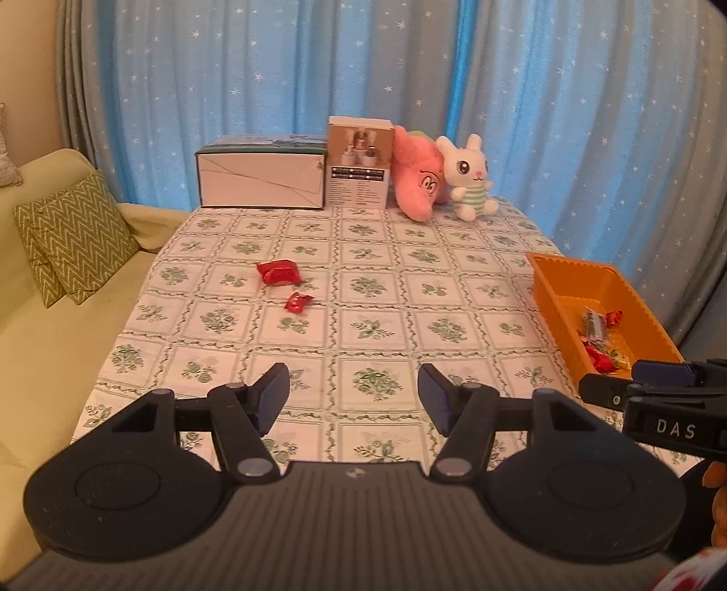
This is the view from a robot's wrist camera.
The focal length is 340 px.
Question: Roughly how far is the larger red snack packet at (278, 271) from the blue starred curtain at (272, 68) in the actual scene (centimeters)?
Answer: 72.9

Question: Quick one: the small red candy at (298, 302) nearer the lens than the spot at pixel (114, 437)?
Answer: no

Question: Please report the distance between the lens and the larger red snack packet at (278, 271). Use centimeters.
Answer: 48.0

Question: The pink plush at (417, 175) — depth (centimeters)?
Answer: 70.1

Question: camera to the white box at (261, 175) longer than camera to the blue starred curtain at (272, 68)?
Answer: no

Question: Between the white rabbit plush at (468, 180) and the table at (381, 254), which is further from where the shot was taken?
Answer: white rabbit plush

